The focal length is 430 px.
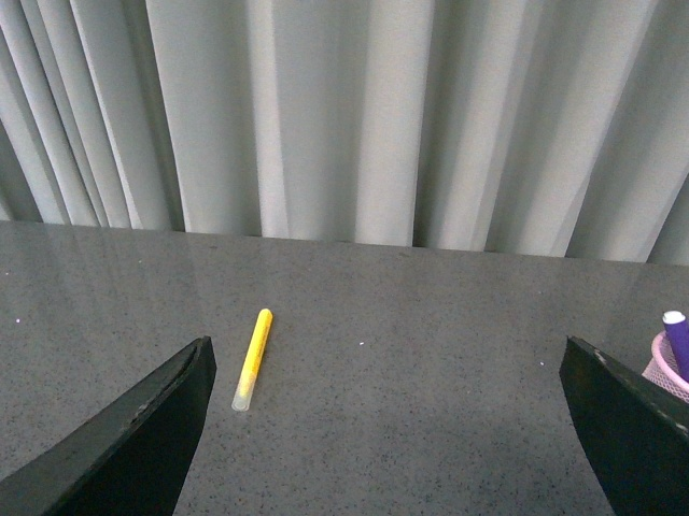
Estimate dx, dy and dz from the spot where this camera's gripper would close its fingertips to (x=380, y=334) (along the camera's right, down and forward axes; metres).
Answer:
(0.032, 0.059, 0.388)

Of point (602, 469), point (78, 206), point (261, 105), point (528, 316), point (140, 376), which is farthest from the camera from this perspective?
point (78, 206)

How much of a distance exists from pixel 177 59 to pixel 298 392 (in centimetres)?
43.3

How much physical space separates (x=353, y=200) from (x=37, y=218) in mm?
536

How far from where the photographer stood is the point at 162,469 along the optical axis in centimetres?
7.7

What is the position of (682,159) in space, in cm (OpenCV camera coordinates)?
(44.9, -13.9, 56.6)

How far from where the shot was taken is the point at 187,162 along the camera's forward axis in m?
0.616

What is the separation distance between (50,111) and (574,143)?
0.711 metres

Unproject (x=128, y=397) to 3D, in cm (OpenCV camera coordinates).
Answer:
(-3.8, 2.4, 7.6)

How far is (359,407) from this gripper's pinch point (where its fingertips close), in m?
0.317

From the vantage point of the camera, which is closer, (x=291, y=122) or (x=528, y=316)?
(x=528, y=316)

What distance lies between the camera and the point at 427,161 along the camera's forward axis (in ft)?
2.066

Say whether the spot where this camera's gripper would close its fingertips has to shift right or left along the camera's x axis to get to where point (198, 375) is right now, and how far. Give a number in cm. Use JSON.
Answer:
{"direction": "left", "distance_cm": 4.0}

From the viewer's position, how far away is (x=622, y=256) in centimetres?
65.7

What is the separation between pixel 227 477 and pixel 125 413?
0.304 metres

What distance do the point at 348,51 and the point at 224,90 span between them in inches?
6.94

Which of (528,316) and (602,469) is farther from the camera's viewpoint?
(528,316)

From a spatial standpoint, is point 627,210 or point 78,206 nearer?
point 627,210

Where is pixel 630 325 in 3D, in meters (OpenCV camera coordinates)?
(0.351, 0.075, 0.522)

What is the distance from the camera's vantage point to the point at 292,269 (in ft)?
1.976

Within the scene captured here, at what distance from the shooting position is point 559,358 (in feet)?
1.530

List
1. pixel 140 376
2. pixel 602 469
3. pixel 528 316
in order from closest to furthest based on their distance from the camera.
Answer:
1. pixel 602 469
2. pixel 140 376
3. pixel 528 316

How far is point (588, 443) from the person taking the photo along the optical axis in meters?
0.090

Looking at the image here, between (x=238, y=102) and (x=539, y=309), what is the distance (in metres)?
0.493

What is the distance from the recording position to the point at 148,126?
628 millimetres

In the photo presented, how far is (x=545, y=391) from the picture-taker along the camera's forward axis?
16.69 inches

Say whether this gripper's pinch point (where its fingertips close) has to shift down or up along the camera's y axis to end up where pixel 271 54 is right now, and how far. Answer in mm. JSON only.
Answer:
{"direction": "up", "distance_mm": 280}
